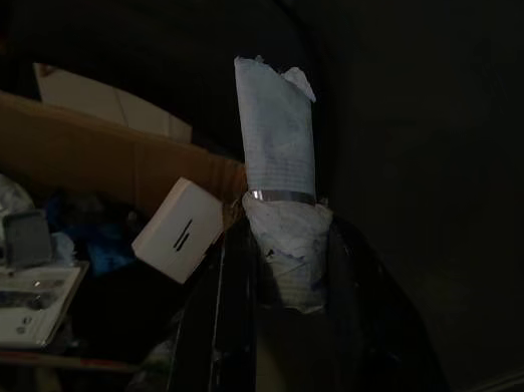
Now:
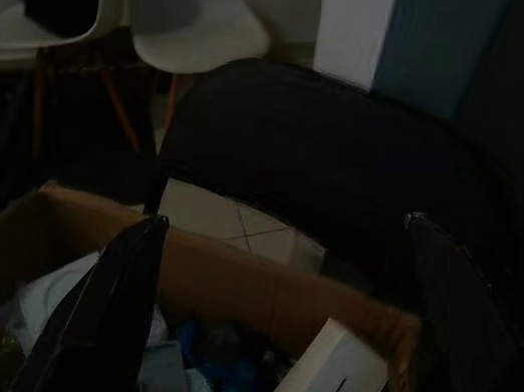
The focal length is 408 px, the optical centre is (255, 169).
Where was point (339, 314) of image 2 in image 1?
[189, 173]
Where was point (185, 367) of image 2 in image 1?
[50, 231]
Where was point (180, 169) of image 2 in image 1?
[33, 50]
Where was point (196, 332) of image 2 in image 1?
[62, 204]
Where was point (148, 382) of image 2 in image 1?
[14, 244]
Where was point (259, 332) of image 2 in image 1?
[124, 200]
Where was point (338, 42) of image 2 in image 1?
out of view
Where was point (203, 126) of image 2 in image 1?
[51, 3]
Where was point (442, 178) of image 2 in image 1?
[265, 43]
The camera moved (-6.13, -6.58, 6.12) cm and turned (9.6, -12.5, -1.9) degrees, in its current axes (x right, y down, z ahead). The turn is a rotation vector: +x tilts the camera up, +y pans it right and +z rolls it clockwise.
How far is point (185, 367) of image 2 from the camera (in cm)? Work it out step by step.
Same point in image 1: (50, 231)
Lens distortion: small
Corrected for the turn = (50, 231) rotated by (-9.6, 12.5, 1.9) degrees = (144, 290)
Shift in y = 290 - 367 = -77 px
Pixels from centre = 290 - 169 = 121 px
Depth = (focal length × move down - pixels from centre × move ahead) / shift = (408 × (-6.58) - 121 × 6.12) / (-77) = (-2684.64 - 740.52) / (-77) = -3425.16 / (-77) = 44.5 cm
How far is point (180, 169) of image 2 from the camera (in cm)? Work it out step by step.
Same point in image 1: (33, 50)
Lens distortion: small
Corrected for the turn = (33, 50) rotated by (-9.6, 12.5, 1.9) degrees = (145, 123)
Shift in y = 123 - 169 = -46 px
Pixels from centre = 123 - 169 = -46 px
Depth = (focal length × move down - pixels from centre × move ahead) / shift = (408 × (-6.58) - (-46) × 6.12) / (-46) = (-2684.64 - (-281.52)) / (-46) = -2403.12 / (-46) = 52.2 cm
